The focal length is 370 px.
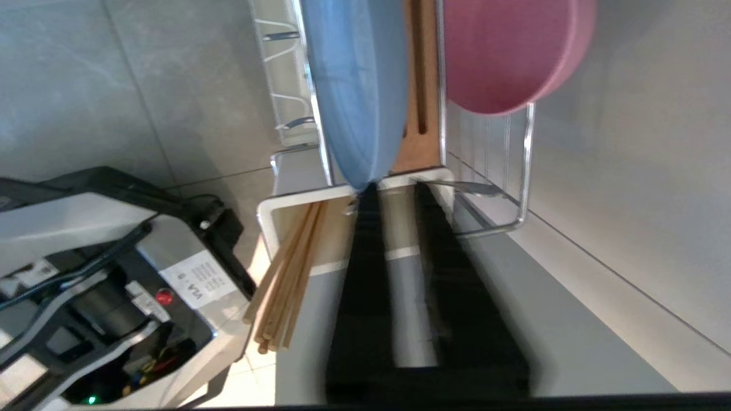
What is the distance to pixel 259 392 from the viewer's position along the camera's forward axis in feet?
3.766

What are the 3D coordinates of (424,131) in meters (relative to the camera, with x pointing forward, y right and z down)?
(0.290, 0.046, -0.061)

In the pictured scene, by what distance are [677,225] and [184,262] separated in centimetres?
68.5

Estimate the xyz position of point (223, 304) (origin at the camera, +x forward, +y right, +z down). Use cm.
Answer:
(70.4, -26.9, 17.9)

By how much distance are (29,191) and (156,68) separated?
31.7cm

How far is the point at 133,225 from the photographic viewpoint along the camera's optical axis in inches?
24.32

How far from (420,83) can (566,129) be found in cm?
25.6

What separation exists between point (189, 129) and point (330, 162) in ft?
2.055

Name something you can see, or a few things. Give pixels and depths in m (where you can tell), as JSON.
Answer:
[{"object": "wooden strip", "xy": [422, 86], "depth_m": 0.274}, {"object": "white utensil box", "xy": [268, 210], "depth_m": 0.290}, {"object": "pink bowl", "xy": [507, 51], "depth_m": 0.274}, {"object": "silver spoon", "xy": [468, 187]}, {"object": "blue plate", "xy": [354, 86]}]

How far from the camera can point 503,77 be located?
0.276m

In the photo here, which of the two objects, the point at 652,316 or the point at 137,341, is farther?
the point at 137,341

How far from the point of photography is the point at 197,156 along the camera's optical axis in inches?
32.72

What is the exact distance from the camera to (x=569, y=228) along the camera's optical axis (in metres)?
0.470

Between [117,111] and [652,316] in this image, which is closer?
[652,316]

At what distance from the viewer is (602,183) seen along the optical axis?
1.314 ft

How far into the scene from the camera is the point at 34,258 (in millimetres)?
633

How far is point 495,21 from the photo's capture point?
0.273 m

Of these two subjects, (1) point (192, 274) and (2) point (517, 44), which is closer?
(2) point (517, 44)
